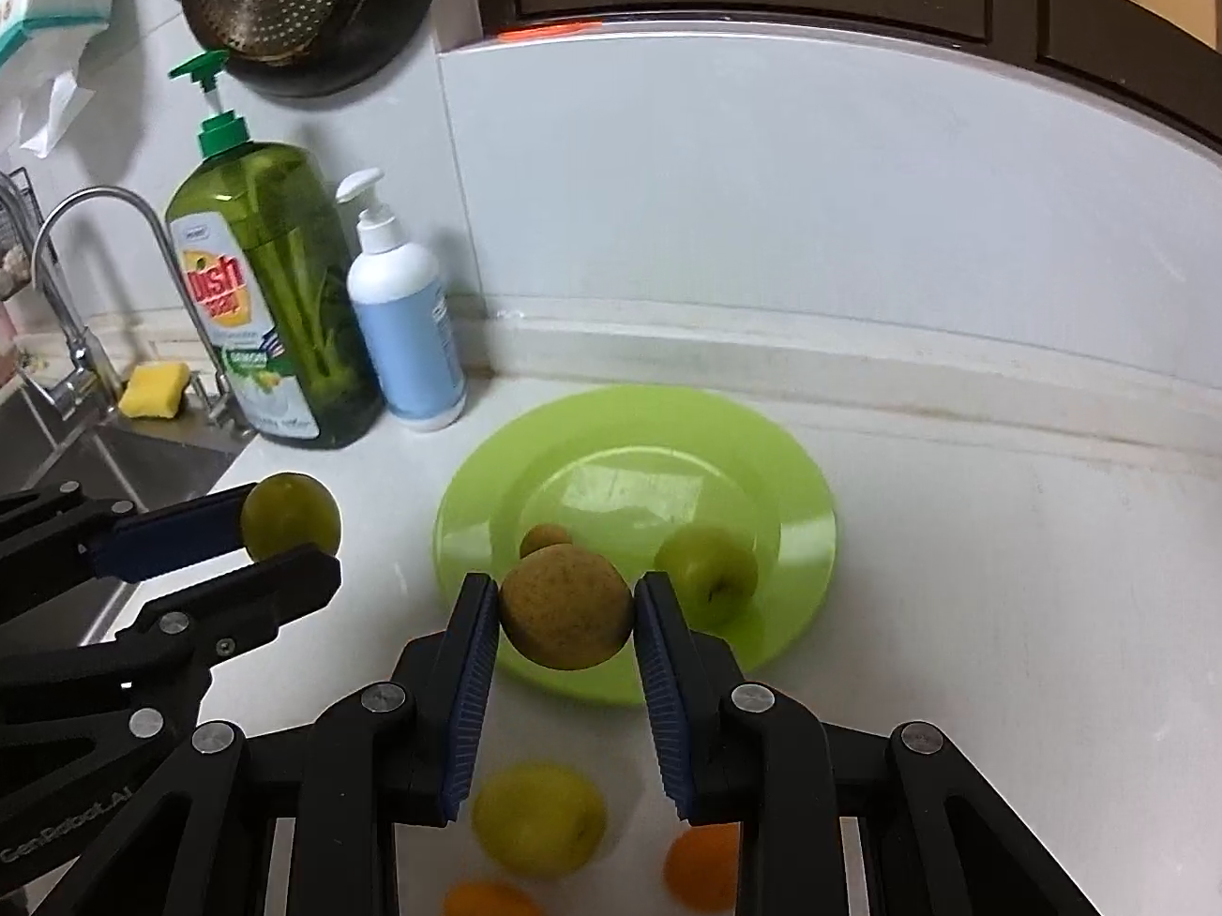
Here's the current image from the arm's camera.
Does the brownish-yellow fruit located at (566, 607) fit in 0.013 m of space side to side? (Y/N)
N

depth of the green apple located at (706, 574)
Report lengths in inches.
Maybe 10 in.

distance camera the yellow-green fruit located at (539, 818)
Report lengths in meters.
Estimated at 0.17 m.

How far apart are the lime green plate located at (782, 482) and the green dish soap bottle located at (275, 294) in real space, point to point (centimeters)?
About 33 cm apart.

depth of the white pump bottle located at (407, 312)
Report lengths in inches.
14 in or so.

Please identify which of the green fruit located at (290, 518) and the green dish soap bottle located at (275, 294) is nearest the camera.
The nearer one is the green fruit.

